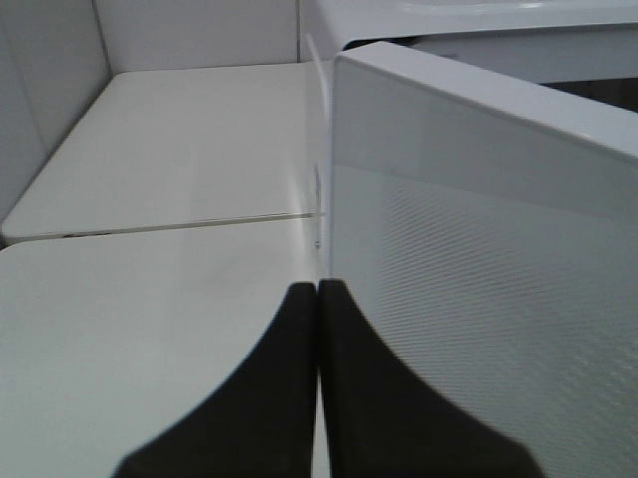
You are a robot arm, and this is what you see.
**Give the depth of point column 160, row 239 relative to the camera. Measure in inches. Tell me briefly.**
Somewhere near 22.3 in.

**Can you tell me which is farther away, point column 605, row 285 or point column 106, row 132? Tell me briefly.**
Point column 106, row 132 is more distant.

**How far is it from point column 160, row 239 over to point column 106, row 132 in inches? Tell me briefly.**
Somewhere around 13.6 in.

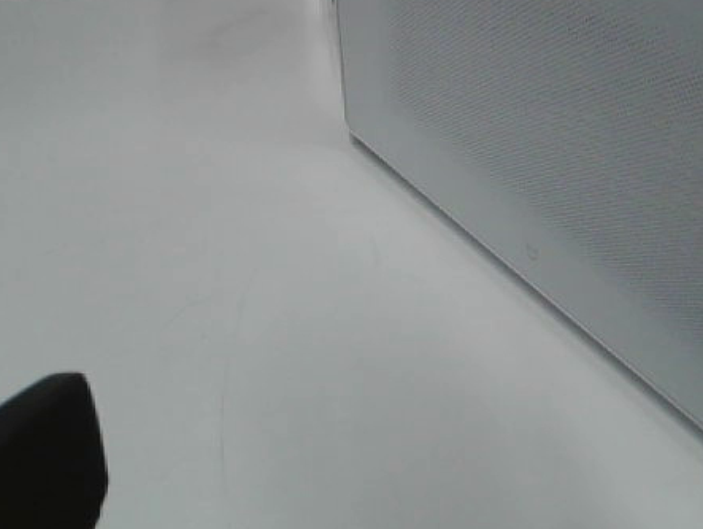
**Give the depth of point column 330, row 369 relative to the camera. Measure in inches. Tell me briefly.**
Somewhere near 16.8 in.

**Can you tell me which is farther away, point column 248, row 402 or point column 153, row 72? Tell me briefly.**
Point column 153, row 72 is more distant.

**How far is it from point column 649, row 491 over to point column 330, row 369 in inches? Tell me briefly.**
Somewhere around 6.8 in.

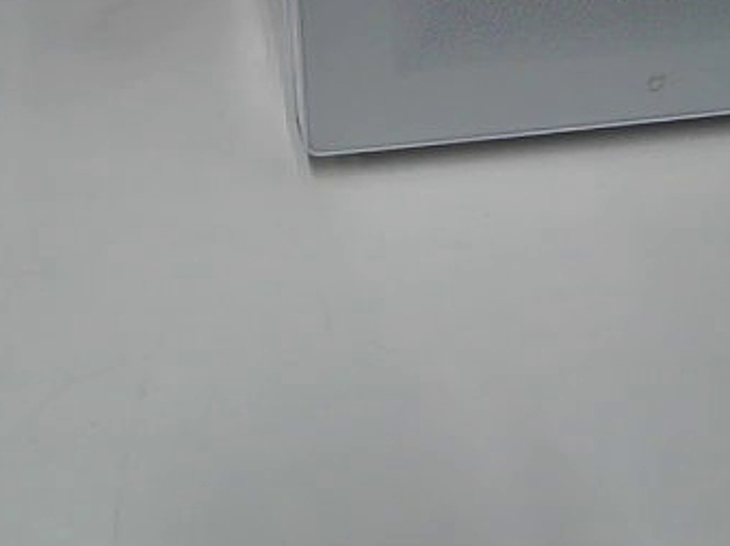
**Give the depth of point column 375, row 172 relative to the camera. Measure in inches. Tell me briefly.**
Somewhere near 21.3 in.

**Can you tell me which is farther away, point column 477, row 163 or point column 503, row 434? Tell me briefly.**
Point column 477, row 163 is more distant.

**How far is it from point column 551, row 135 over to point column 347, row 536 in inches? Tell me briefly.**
Somewhere around 10.0 in.

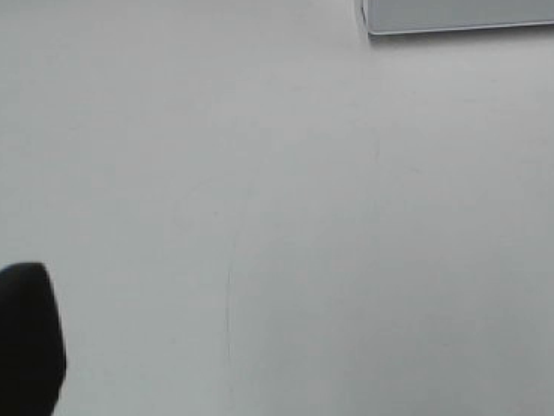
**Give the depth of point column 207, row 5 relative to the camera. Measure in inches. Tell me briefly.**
Somewhere near 23.2 in.

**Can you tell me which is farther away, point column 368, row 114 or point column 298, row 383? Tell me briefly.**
Point column 368, row 114 is more distant.

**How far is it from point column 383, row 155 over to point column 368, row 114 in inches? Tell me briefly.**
Somewhere around 1.5 in.

